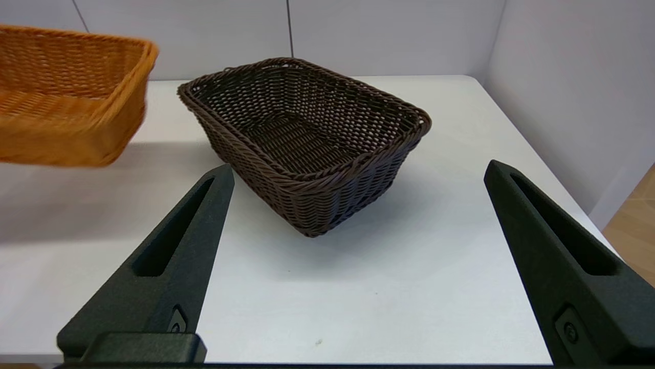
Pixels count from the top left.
What's the 3D distance pixel (462, 353) to the dark brown basket at (306, 143)? 0.327 m
What depth does the camera see the orange-tan basket at (66, 103) at? 0.449 m
When you look at this picture and think about how far things are from the camera, which would you say is nearer, pixel (536, 53) or pixel (468, 85)? Pixel (536, 53)
Which is further off, pixel (462, 353) or the dark brown basket at (306, 143)? The dark brown basket at (306, 143)
Tell me the distance between the camera and pixel (478, 325). 0.271 m
